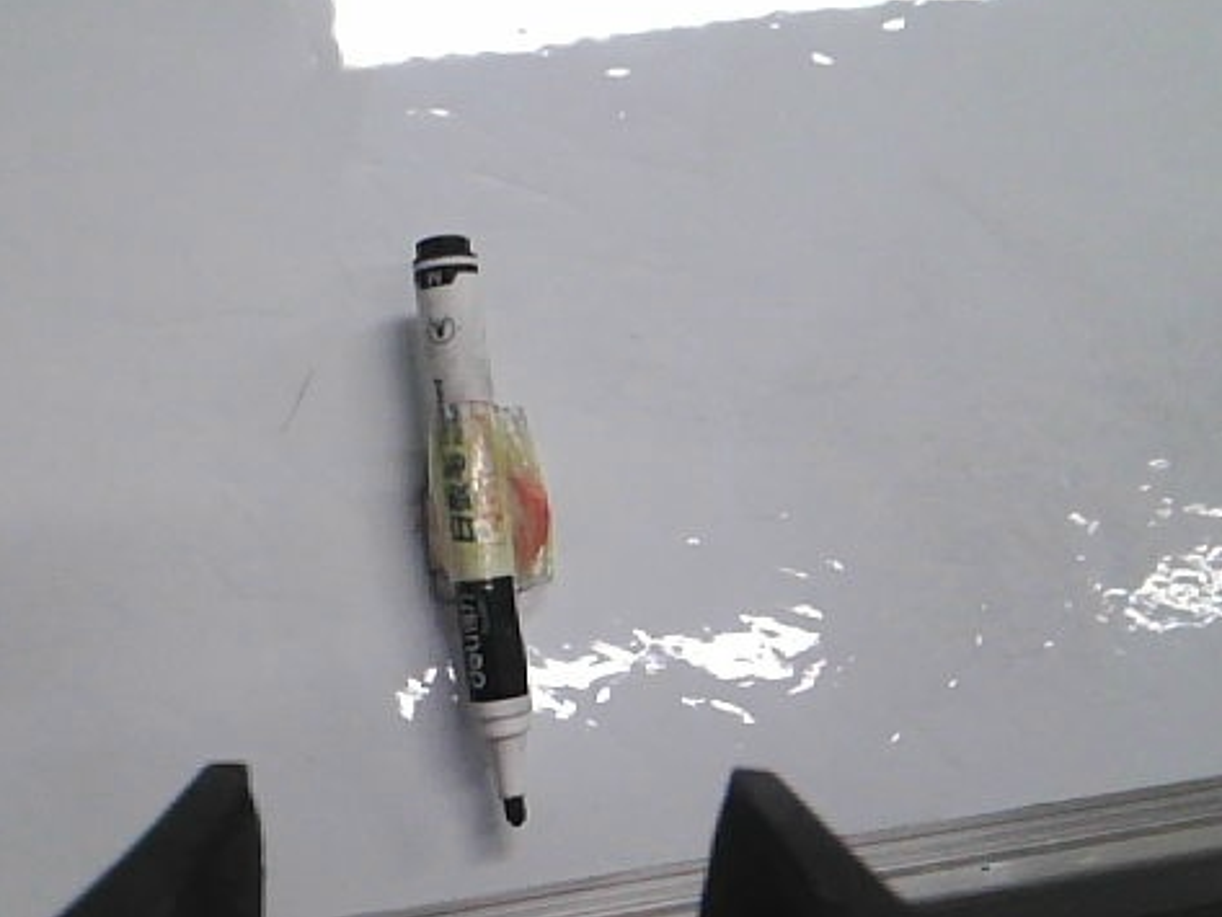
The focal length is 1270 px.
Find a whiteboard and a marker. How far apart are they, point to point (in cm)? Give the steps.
Whiteboard: pixel (895, 288), depth ≈ 33.4 cm
Marker: pixel (476, 530), depth ≈ 29.4 cm
Offset in the image plane ≈ 12.5 cm
Depth offset = 33.4 - 29.4 = 4.0 cm
Distance = √(offset in the image plane² + depth offset²) = √(12.5² + 4.0²) = 13.1 cm
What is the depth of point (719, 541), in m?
0.321
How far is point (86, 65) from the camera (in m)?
0.313
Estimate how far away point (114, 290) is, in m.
0.309
